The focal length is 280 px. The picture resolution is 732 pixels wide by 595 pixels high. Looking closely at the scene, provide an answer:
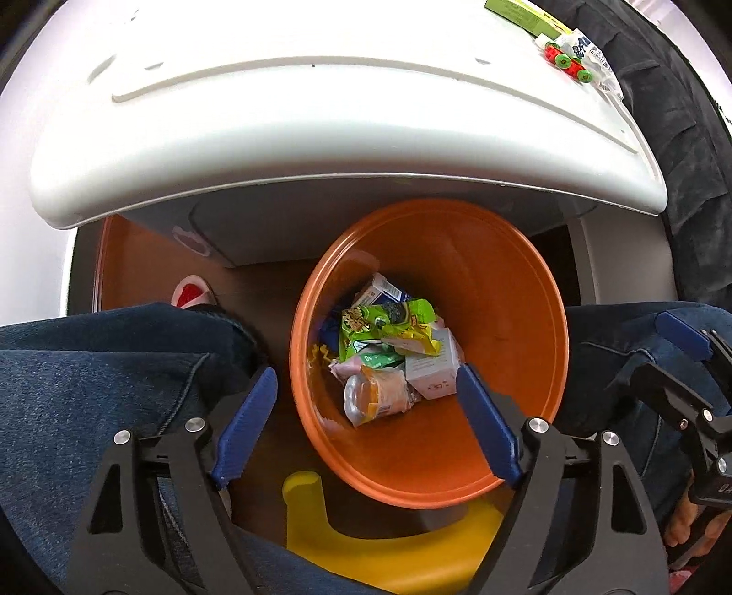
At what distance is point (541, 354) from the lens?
233mm

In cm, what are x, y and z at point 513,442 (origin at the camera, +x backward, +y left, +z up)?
(-6.4, -4.2, -4.1)

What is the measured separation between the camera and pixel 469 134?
0.106m

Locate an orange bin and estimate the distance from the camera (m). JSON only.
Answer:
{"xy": [517, 320], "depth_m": 0.262}

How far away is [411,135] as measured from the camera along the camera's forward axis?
0.328 ft

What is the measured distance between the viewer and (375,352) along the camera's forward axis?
30.6cm

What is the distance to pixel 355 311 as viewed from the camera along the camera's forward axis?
30.9 cm

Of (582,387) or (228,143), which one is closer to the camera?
(228,143)

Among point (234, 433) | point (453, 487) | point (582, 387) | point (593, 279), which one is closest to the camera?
point (234, 433)

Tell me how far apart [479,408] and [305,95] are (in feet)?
0.454

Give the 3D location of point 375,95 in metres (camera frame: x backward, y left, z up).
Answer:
(-0.100, -0.005, 0.088)

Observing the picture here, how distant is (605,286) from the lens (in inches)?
14.57

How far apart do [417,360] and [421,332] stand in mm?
41

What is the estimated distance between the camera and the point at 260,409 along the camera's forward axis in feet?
0.300

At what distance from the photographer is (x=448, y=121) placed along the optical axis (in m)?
0.105

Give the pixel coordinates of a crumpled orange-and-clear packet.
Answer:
(375,393)

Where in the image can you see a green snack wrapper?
(384, 325)

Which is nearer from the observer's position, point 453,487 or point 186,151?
point 186,151

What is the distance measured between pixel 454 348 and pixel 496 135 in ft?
0.826

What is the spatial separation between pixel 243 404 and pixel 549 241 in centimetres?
62.0
